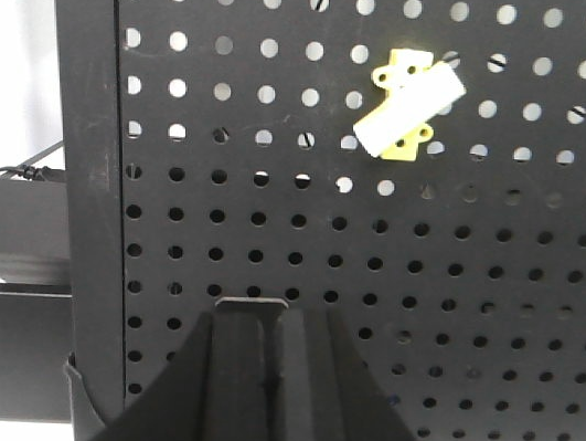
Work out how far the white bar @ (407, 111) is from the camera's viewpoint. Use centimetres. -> 17.9 cm
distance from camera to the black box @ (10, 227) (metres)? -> 0.248 m
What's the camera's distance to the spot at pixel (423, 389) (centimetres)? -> 23.3 cm
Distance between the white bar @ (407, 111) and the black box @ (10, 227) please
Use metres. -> 0.186 m
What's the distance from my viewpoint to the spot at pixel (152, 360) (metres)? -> 0.223 m
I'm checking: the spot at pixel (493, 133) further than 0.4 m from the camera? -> Nope
